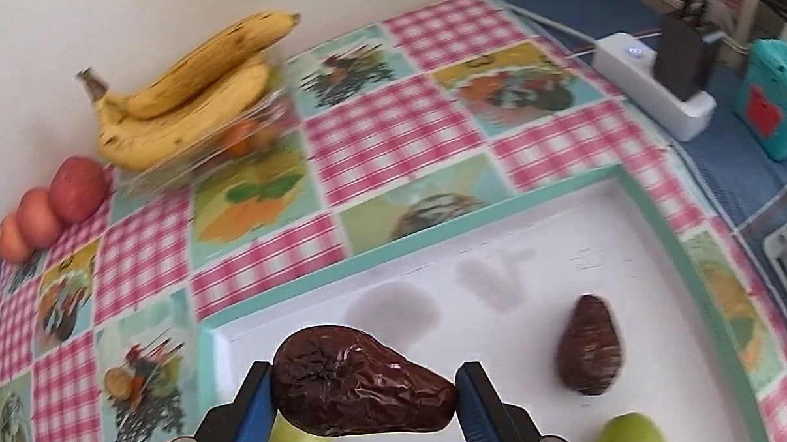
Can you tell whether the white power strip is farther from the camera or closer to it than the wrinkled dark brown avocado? Farther.
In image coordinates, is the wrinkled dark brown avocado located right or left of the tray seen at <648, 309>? Left.
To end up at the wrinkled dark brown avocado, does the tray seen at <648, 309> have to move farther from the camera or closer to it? Closer.
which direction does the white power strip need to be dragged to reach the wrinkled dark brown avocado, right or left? Left.
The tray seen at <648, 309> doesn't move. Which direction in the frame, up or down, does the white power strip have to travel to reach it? Down.
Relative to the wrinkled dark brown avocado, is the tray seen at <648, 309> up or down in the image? Up.
